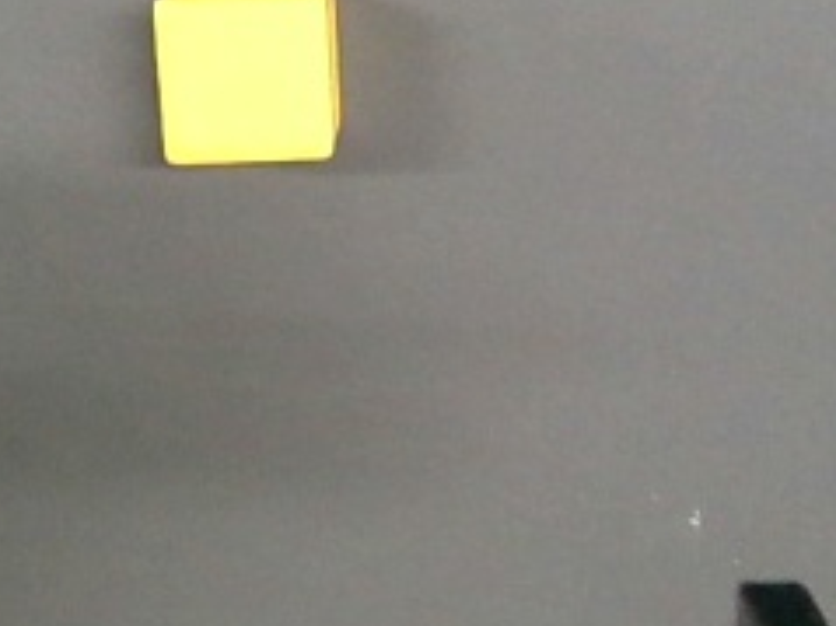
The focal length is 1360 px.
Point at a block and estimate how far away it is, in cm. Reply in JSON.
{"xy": [246, 50], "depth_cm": 39.6}
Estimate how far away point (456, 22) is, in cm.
44.5
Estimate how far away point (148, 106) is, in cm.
45.0
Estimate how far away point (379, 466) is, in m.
0.475
